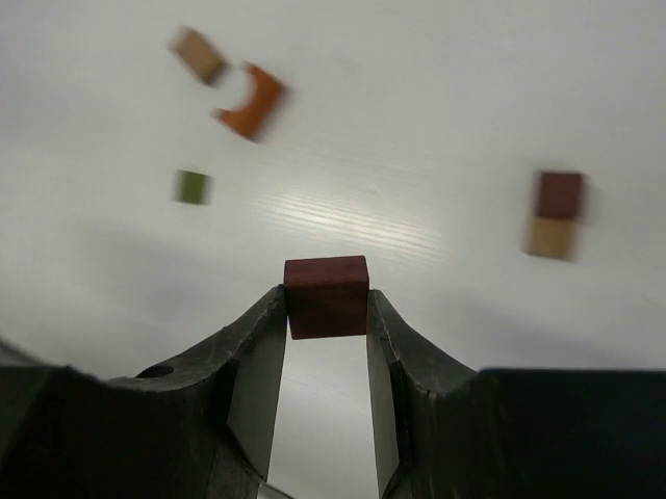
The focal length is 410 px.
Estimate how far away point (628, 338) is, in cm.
28.2
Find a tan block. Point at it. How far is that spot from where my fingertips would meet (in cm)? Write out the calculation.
Where the fingertips would meet: pixel (326, 298), depth ≈ 14.9 cm
Tan block: pixel (552, 236), depth ≈ 28.8 cm
Ahead = object depth − fingertip depth = 28.8 − 14.9 = 13.9 cm
Right of the fingertips ≈ 15.4 cm
Down from the fingertips ≈ -2.6 cm
Distance = √(ahead² + right² + down²) = √(13.9² + 15.4² + (-2.6)²) = 20.9 cm
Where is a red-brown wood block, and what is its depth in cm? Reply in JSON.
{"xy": [327, 288], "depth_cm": 13.9}
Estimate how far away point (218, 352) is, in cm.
8.7
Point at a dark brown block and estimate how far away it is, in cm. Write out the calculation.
Position in the image: (560, 187)
Edges: (538, 193), (582, 197)
Span in the image = √((582 − 538)² + (197 − 193)²) = 44 px
Physical span ≈ 2.9 cm
Depth = focal length × physical span ÷ span in the image = 410 × 2.9 ÷ 44 = 27.0 cm
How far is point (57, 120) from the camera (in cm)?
51.0
